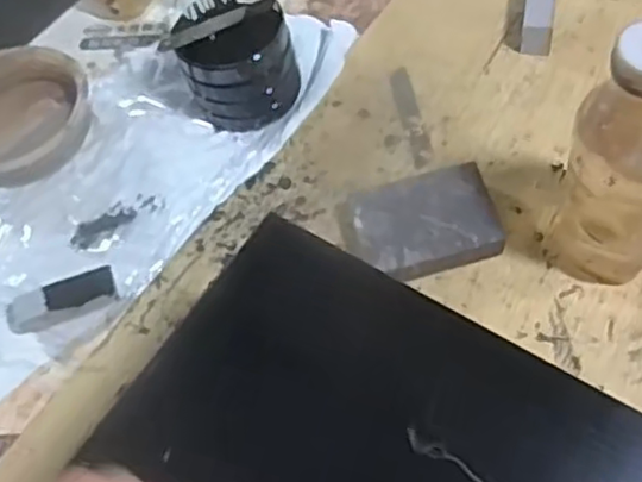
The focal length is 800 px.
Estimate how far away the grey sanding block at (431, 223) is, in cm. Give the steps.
Edges: (345, 247), (494, 204)
Actual size: about 11.1 cm
Size in the image = sqrt((494 - 345)^2 + (247 - 204)^2) = 155 px
Distance from the camera = focal length * actual size / size in the image = 800 * 11.1 / 155 = 57.3 cm
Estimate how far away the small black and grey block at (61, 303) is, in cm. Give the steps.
Edges: (6, 321), (114, 280)
Actual size: about 8.3 cm
Size in the image = sqrt((114 - 6)^2 + (321 - 280)^2) = 116 px
Distance from the camera = focal length * actual size / size in the image = 800 * 8.3 / 116 = 57.2 cm
